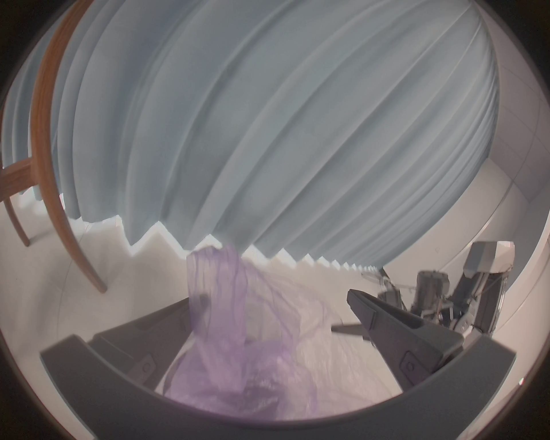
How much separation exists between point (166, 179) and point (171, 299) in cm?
34.8

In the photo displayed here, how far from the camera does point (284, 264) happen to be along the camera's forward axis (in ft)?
2.583

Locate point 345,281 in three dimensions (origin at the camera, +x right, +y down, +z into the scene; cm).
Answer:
(55.6, 48.9, 106.5)

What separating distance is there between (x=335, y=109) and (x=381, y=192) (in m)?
0.432

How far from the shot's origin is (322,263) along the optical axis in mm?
1035

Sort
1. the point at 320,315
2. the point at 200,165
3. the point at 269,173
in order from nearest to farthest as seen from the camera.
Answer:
the point at 200,165 → the point at 269,173 → the point at 320,315

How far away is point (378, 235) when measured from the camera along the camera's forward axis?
1.003 metres

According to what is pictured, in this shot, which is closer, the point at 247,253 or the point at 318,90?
the point at 318,90

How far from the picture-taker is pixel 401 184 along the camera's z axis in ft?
2.041

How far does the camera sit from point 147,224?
1.242 feet

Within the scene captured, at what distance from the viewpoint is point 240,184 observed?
0.450 metres

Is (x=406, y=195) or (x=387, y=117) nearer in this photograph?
(x=387, y=117)

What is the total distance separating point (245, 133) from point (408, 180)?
834mm

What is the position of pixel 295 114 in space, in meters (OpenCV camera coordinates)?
(0.054, -0.283, 0.342)

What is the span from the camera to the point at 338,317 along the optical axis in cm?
73.9

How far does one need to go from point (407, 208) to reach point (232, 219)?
1.131 metres

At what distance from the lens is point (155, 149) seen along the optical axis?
237 millimetres

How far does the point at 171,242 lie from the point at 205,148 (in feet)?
1.178

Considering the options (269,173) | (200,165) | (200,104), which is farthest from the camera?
(269,173)

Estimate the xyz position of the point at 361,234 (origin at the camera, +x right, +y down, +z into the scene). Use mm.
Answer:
(576, 96, 906)

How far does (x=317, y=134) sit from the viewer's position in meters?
0.345

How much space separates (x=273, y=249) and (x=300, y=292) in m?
0.277

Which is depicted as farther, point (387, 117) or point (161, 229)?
point (161, 229)
